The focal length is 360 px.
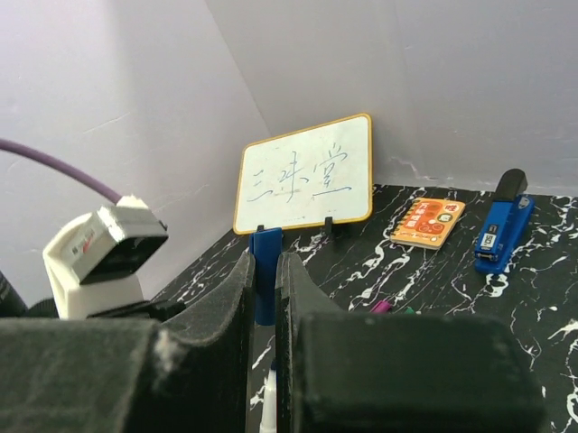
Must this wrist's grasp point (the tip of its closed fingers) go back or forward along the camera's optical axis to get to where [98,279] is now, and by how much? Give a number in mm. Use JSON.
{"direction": "forward", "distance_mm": 44}

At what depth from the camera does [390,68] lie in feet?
1.876

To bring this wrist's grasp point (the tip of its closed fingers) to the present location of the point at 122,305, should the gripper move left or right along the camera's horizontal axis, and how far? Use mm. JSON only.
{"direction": "left", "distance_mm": 90}

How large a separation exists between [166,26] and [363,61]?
405 mm

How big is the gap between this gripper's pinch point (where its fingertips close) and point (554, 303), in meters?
0.366

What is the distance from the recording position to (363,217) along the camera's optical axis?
59.1 centimetres

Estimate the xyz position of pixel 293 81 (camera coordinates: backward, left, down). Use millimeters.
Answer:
(-733, -9, -286)

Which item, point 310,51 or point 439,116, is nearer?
point 439,116

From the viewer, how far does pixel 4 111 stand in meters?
0.566

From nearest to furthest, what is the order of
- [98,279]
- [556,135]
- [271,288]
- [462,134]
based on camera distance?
[271,288] < [98,279] < [556,135] < [462,134]

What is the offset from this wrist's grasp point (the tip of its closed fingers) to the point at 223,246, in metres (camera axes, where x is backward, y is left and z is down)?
(-0.625, 0.136, 0.042)

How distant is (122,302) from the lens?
0.208m

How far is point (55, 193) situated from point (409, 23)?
64.5 cm

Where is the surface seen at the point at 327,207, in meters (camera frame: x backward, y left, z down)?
(-0.633, -0.067, -0.023)

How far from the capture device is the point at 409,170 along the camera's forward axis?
666mm

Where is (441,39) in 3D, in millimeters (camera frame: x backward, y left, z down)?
(-492, -212, -253)

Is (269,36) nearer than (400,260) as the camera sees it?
No

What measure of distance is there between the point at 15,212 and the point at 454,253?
0.698m

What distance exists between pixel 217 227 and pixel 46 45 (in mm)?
461

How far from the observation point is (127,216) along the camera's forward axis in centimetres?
18.7

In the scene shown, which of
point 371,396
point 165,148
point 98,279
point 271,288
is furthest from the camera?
point 165,148

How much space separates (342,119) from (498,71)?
0.276 m

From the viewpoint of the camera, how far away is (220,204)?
32.87 inches

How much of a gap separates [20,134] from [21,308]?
1.672ft

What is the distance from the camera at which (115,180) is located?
68.4cm

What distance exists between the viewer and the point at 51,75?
0.598 metres

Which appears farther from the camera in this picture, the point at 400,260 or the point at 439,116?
the point at 439,116
